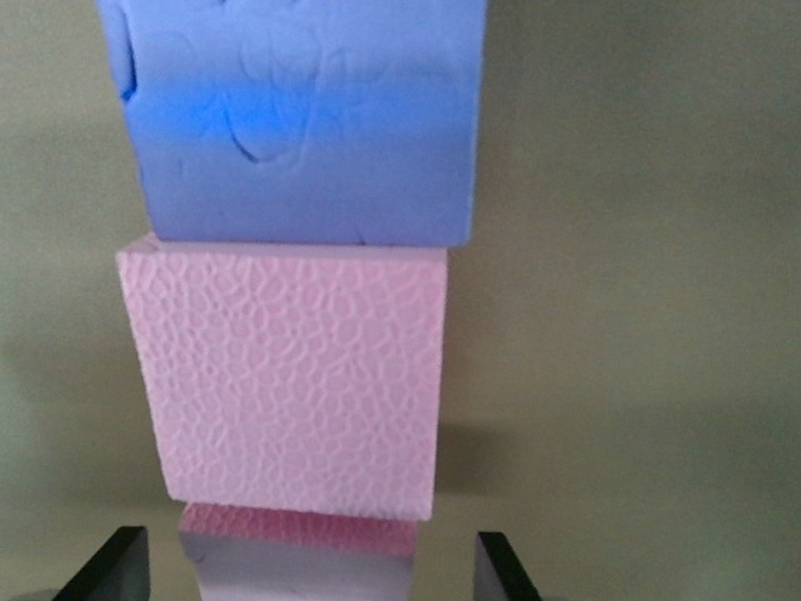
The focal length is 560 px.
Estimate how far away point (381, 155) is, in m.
0.093
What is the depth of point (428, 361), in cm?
10.7
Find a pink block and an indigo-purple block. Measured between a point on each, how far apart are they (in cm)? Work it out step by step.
Pink block: pixel (291, 358), depth ≈ 11.1 cm
Indigo-purple block: pixel (291, 120), depth ≈ 9.2 cm
Offset in the image plane ≈ 4.0 cm
Depth offset = 11.1 - 9.2 = 1.9 cm
Straight-line distance = √(offset in the image plane² + depth offset²) = √(4.0² + 1.9²) = 4.4 cm
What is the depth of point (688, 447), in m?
0.183
